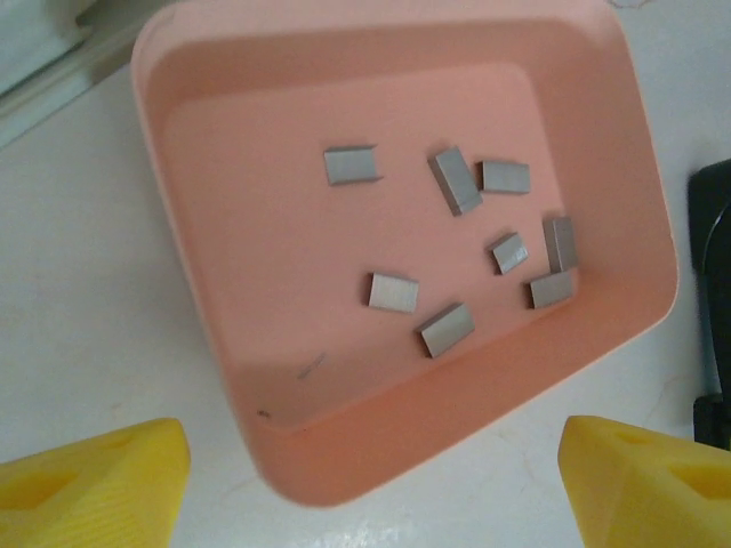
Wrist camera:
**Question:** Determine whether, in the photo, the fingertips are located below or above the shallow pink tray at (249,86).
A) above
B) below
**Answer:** B

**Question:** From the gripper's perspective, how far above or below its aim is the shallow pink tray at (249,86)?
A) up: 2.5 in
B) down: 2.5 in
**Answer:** A

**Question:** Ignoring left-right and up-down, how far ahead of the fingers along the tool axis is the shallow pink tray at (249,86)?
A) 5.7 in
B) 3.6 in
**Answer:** B

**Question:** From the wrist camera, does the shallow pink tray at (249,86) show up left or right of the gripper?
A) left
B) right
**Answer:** A

